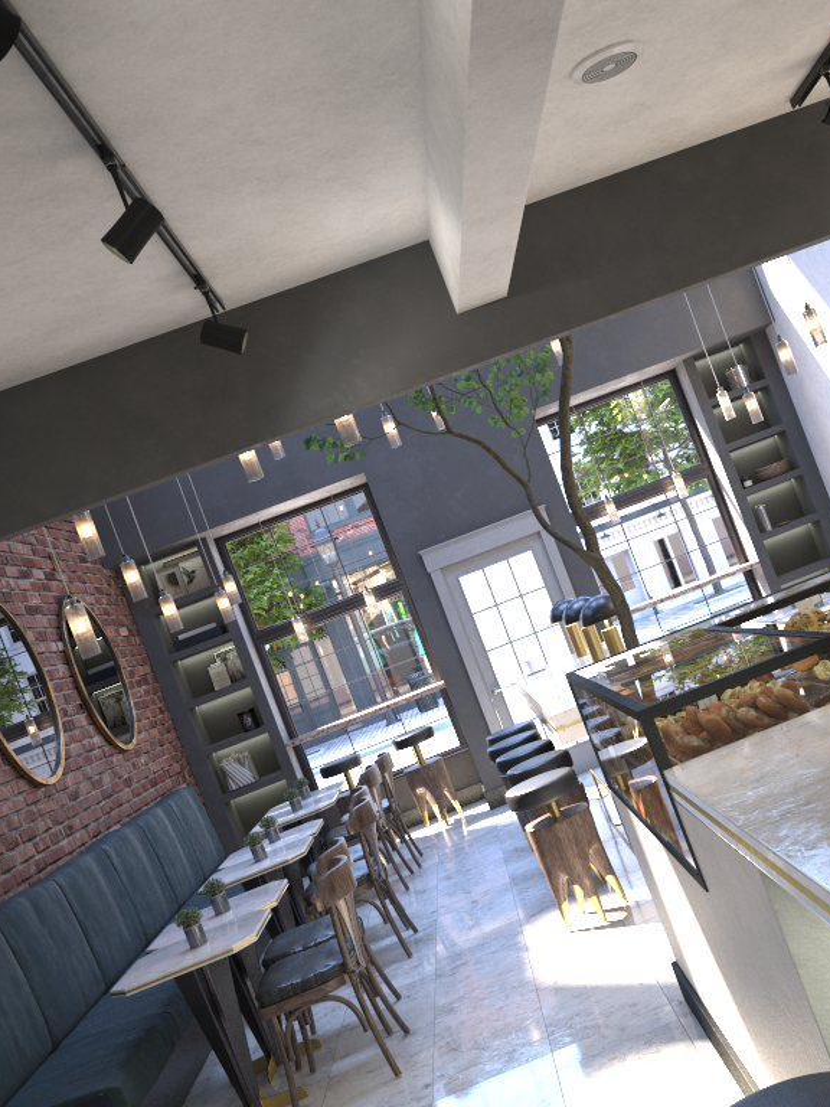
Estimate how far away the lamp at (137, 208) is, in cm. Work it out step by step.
Endpoints: (115, 162), (115, 255)
Physical size ~ 22.0 cm
Size in pixels = 255 - 162 = 93 px
Focal length ~ 1280 px
Distance from the camera = focal length * physical size / size in pixels = 1280 * 22.0 / 93 = 302.8 cm
